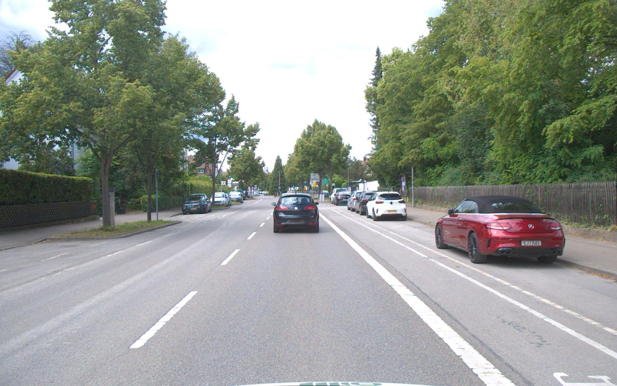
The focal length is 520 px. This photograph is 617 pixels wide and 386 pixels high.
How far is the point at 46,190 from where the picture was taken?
23415mm

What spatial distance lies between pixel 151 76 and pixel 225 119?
2862cm

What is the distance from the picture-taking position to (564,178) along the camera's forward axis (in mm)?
17489

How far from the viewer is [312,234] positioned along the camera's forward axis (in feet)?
60.8

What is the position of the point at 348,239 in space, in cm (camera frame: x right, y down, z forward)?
(114, 152, 1670)

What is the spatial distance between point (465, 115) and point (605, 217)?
62.4ft

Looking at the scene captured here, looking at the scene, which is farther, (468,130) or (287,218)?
(468,130)

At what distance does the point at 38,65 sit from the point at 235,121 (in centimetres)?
2932

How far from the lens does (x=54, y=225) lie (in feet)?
79.0

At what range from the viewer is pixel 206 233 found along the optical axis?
19.9 m

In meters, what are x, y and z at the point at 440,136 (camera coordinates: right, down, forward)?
(8.34, -3.37, 34.16)

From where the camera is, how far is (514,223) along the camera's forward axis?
10641 millimetres

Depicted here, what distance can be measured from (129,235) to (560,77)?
1720 centimetres

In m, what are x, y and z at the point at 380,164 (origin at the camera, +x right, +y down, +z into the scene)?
(6.31, -2.30, 48.80)

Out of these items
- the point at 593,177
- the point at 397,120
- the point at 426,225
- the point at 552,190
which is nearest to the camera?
the point at 593,177

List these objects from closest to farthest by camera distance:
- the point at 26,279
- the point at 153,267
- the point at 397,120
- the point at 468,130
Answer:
1. the point at 26,279
2. the point at 153,267
3. the point at 468,130
4. the point at 397,120

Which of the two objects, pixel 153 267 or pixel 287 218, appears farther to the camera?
pixel 287 218

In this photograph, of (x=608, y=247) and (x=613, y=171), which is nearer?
(x=608, y=247)

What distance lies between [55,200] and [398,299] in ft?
71.2

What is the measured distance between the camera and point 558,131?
16.4 m

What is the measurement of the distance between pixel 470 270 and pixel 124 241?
1208cm

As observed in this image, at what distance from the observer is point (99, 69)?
20.1 m

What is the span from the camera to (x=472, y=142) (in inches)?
1035
